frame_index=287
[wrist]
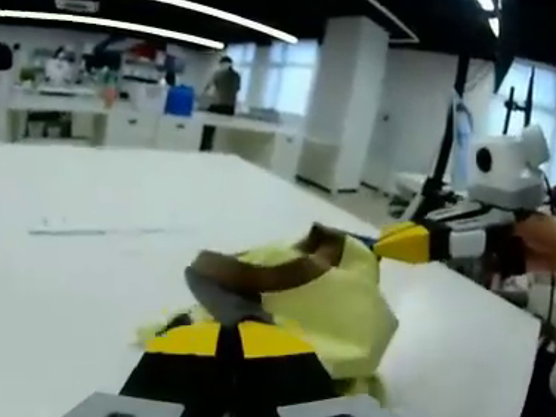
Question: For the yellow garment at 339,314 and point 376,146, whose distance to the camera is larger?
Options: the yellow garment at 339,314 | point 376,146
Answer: point 376,146

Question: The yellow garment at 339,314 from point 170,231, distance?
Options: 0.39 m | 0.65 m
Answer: 0.39 m

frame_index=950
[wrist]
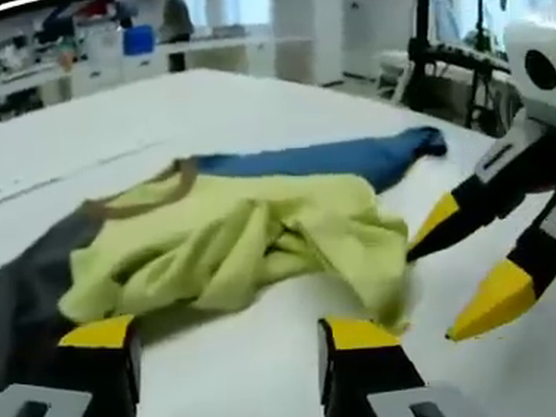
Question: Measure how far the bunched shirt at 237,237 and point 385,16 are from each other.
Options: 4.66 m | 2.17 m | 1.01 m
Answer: 4.66 m

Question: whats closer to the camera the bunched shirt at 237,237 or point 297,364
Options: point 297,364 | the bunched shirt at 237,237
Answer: point 297,364

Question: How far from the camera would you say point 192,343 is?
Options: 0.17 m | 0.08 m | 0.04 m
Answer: 0.17 m

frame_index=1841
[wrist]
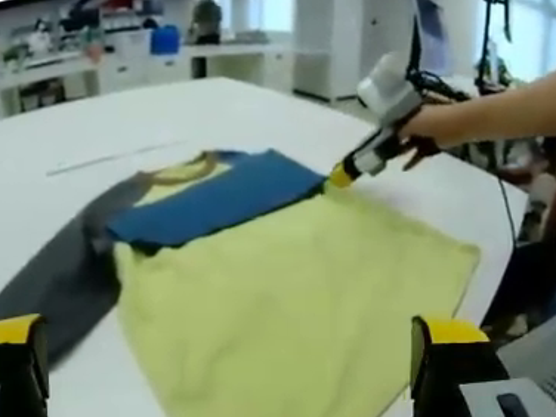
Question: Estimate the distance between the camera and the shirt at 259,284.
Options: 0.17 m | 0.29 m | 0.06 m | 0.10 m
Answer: 0.29 m

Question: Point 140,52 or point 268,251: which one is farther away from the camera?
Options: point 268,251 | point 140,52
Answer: point 140,52

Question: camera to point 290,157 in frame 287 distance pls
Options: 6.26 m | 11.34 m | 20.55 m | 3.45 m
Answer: 3.45 m

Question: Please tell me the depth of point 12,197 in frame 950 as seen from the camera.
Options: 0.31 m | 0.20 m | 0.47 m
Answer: 0.31 m

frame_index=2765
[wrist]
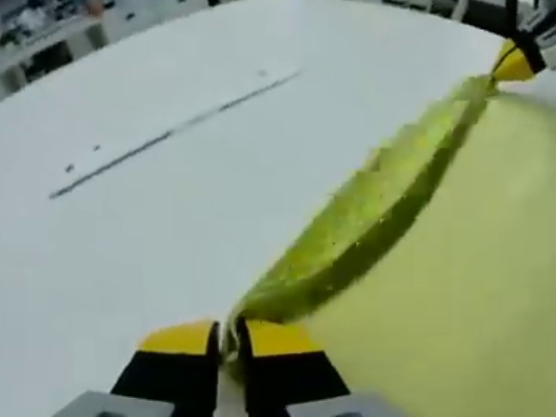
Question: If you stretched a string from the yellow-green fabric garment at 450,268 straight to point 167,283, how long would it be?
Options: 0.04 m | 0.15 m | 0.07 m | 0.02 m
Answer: 0.15 m

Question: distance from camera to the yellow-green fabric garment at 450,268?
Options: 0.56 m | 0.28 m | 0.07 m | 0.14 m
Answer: 0.14 m

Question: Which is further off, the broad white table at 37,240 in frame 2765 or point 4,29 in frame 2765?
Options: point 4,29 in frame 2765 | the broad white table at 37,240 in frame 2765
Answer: point 4,29 in frame 2765

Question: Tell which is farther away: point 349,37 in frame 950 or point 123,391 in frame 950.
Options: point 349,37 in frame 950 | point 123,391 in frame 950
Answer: point 349,37 in frame 950

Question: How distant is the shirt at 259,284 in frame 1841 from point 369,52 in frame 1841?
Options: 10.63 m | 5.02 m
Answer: 5.02 m

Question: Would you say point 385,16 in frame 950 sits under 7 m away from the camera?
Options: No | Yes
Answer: Yes

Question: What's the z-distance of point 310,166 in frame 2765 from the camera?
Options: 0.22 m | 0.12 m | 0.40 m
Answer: 0.22 m

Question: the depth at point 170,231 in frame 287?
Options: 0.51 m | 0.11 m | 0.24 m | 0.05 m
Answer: 0.51 m

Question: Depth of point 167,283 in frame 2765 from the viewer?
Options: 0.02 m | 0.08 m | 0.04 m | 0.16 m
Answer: 0.16 m

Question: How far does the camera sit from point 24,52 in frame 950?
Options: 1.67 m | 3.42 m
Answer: 3.42 m

